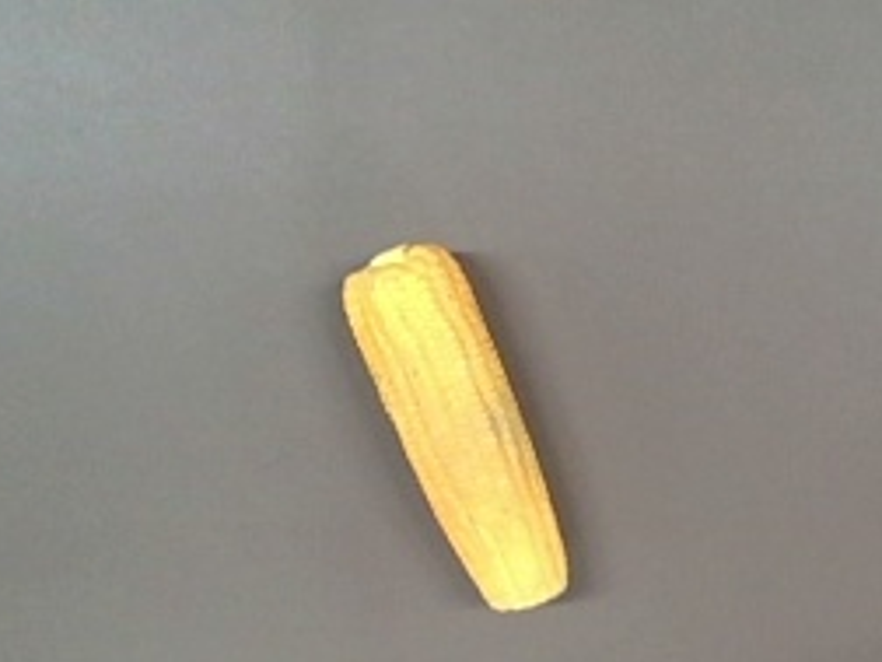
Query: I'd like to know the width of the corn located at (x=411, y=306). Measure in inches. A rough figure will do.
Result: I'd put it at 2 in.
